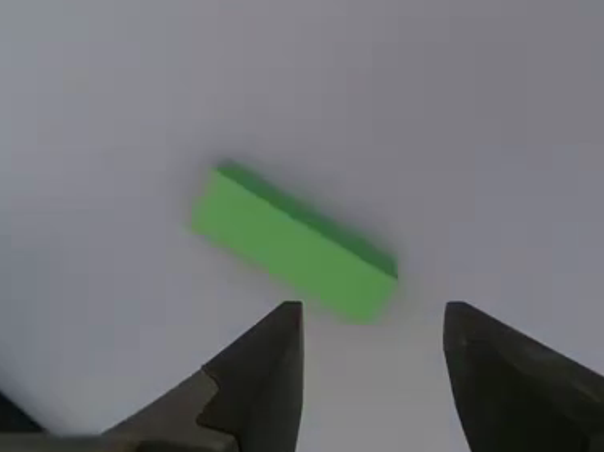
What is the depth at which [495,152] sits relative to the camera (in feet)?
0.544

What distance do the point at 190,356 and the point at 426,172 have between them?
11.6 centimetres

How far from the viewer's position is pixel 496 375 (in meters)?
0.074

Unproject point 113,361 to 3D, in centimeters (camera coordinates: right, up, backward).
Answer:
(-7.7, -5.5, -21.5)

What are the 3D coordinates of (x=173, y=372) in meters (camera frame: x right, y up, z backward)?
(-0.052, -0.060, -0.213)

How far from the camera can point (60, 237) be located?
19.8 cm

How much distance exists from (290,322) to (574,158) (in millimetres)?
121

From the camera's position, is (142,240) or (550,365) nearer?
(550,365)

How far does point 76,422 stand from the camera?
0.756ft

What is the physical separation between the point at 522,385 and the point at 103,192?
0.161 meters

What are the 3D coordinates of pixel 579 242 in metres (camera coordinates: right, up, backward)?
(0.094, -0.005, -0.172)

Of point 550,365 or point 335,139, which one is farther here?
point 335,139

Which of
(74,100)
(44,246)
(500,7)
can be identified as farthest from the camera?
(44,246)

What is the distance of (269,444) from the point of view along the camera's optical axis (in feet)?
0.236

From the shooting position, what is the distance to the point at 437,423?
8.08 inches

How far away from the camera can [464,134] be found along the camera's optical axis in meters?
0.165

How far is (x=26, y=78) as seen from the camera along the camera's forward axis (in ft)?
0.585

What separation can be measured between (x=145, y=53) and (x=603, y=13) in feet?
0.459

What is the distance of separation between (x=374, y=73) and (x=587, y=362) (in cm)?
13.1

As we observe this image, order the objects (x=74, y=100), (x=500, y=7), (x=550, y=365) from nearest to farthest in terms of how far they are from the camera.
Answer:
(x=550, y=365) → (x=500, y=7) → (x=74, y=100)

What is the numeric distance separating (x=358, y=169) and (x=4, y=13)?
0.125 metres

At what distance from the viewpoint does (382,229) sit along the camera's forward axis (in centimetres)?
18.1
